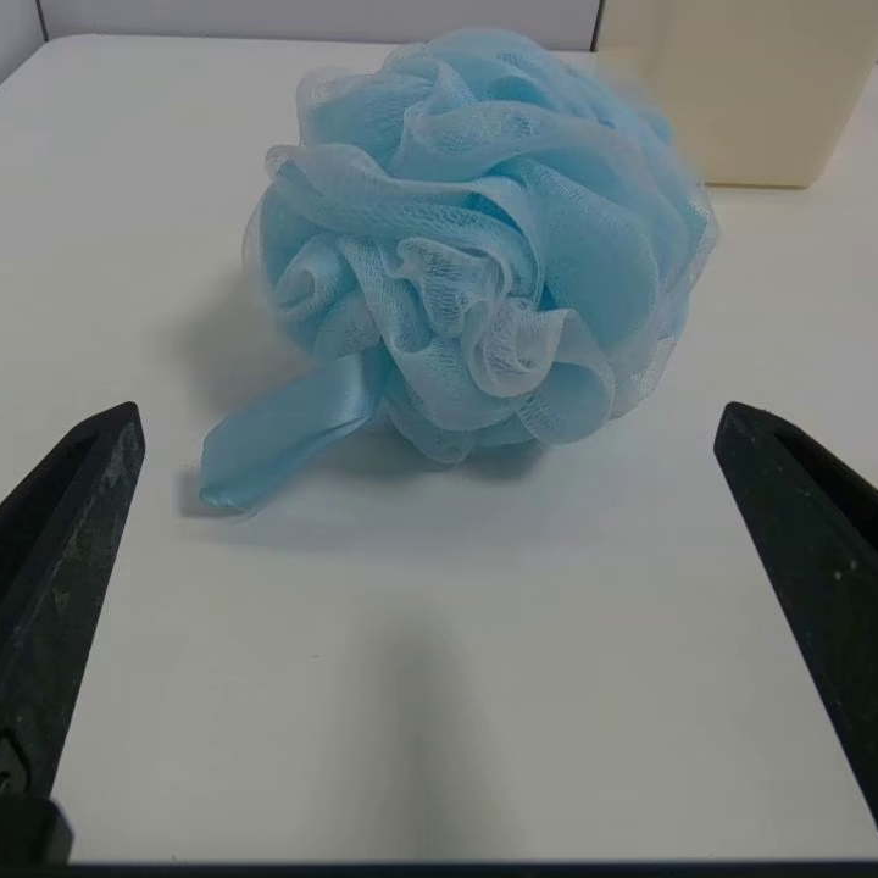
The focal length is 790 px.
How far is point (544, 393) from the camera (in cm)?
20.5
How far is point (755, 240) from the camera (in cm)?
36.4
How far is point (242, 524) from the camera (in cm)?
23.0
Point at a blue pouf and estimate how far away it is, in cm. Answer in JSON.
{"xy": [481, 239], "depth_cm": 18.5}
